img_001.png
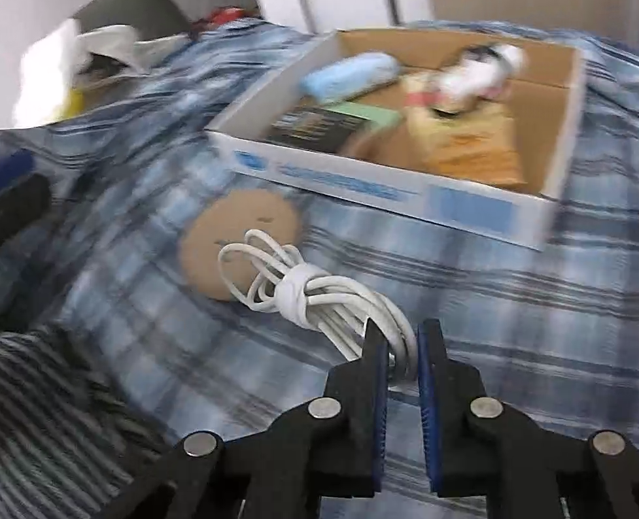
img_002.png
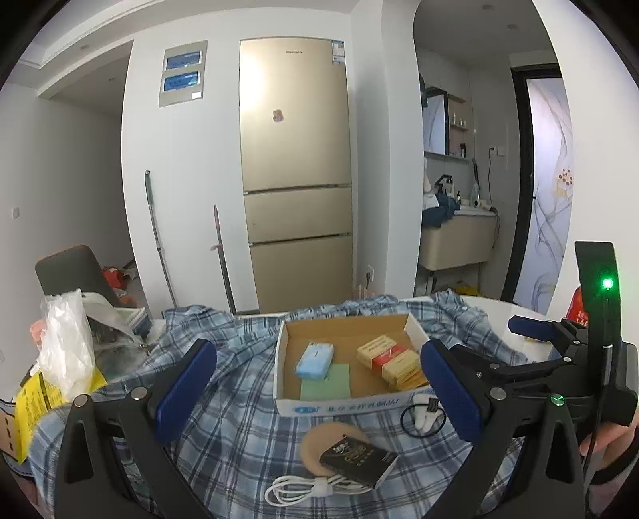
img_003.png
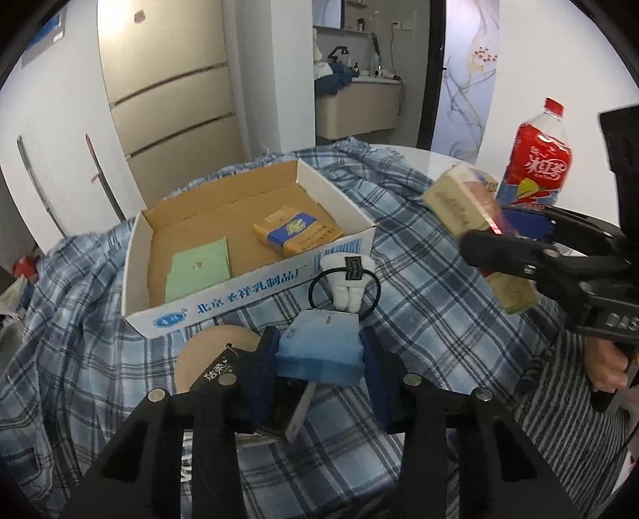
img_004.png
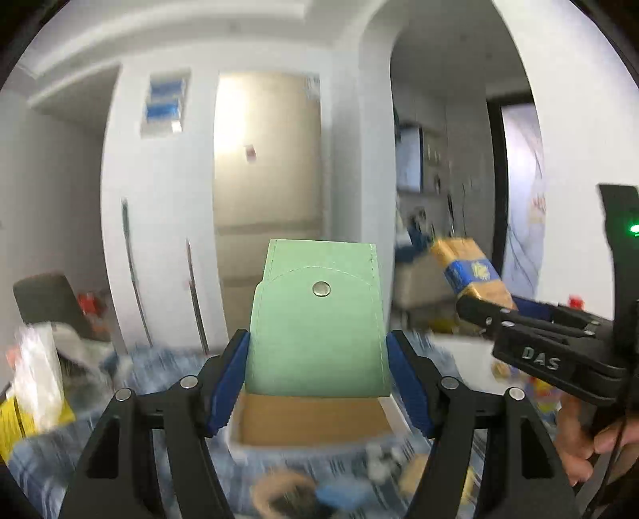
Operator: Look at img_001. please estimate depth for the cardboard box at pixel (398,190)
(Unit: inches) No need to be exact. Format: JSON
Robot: {"result_in": 8}
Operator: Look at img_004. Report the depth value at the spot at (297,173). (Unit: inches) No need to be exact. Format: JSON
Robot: {"result_in": 43}
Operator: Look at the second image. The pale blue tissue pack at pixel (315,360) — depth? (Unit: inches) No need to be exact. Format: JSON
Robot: {"result_in": 14}
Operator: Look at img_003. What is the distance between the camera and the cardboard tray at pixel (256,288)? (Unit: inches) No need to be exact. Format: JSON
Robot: {"result_in": 8}
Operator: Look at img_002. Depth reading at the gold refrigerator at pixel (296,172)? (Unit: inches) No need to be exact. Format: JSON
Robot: {"result_in": 42}
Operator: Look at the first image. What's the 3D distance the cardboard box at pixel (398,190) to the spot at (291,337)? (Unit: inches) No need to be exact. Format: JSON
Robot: {"result_in": 4}
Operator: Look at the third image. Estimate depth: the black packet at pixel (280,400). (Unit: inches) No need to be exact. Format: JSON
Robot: {"result_in": 4}
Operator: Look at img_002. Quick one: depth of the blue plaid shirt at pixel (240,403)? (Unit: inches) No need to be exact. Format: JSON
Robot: {"result_in": 12}
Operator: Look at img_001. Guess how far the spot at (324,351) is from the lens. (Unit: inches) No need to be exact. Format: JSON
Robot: {"result_in": 8}
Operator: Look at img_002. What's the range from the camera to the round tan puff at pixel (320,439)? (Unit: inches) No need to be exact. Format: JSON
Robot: {"result_in": 9}
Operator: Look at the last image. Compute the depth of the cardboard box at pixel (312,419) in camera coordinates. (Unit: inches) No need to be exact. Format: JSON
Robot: {"result_in": 13}
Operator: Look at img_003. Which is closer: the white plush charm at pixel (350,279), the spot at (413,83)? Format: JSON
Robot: {"result": "white plush charm at pixel (350,279)"}
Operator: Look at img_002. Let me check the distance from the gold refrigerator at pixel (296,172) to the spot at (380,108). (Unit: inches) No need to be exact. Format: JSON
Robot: {"result_in": 27}
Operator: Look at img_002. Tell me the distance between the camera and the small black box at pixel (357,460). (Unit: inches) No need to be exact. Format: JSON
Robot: {"result_in": 7}
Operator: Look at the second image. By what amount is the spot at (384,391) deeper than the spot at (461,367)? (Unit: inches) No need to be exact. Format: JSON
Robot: {"result_in": 9}
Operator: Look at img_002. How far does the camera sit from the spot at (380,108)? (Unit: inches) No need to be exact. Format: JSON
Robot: {"result_in": 47}
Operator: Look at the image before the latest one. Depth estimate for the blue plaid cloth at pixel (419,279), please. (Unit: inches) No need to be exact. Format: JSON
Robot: {"result_in": 9}
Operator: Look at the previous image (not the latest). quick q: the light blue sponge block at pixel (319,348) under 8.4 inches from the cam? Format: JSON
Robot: {"result": true}
